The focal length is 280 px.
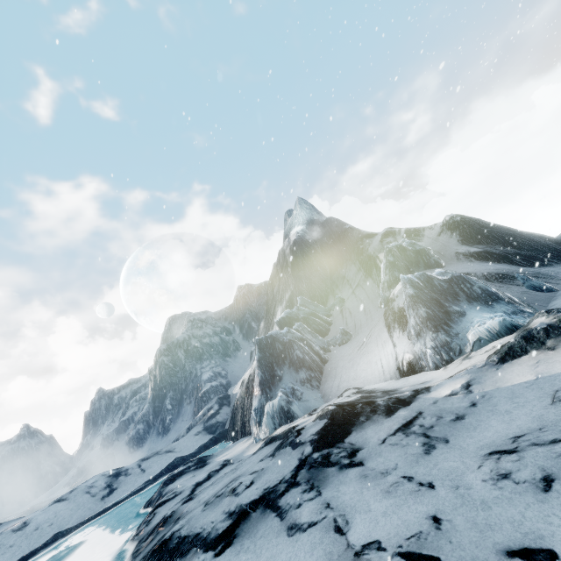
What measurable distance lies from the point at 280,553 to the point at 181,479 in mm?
16723

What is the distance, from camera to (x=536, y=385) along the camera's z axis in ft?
26.2

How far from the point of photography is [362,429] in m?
10.2

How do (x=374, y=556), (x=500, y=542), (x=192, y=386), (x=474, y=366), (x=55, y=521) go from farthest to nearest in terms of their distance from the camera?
(x=192, y=386), (x=55, y=521), (x=474, y=366), (x=374, y=556), (x=500, y=542)

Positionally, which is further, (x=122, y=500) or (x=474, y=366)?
(x=122, y=500)

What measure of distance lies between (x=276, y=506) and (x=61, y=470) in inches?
3593

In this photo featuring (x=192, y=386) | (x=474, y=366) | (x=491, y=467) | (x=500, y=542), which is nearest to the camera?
(x=500, y=542)

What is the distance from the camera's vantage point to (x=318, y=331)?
32.2 m

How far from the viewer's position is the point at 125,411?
2980 inches

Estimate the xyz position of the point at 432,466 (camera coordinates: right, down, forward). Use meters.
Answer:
(3.58, 4.38, 6.60)

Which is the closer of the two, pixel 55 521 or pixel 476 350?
pixel 476 350

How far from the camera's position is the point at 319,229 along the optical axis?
50.9 metres

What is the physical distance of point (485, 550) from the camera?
394 centimetres

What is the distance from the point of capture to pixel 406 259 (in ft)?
91.8

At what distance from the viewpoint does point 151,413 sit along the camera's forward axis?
6081 centimetres

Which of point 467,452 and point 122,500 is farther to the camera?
point 122,500

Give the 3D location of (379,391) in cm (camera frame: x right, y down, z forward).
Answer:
(553, 616, 1559)

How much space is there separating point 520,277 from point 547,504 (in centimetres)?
2180

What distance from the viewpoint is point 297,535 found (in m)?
6.45

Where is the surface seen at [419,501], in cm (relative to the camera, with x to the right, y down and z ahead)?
(275, 438, 555)

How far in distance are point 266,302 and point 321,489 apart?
141 feet

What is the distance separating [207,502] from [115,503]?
22205 millimetres

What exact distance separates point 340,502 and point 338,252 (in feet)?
131
